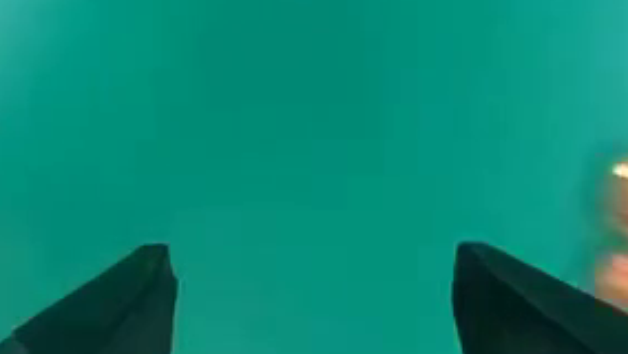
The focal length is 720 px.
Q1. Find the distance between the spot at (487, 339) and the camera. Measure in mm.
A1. 98

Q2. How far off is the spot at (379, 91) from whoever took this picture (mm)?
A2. 173

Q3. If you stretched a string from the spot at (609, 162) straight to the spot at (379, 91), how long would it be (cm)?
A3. 6.7

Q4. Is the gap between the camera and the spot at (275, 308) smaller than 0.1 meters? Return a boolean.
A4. false

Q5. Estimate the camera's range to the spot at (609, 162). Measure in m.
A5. 0.194

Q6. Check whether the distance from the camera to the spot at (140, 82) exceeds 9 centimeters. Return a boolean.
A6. true

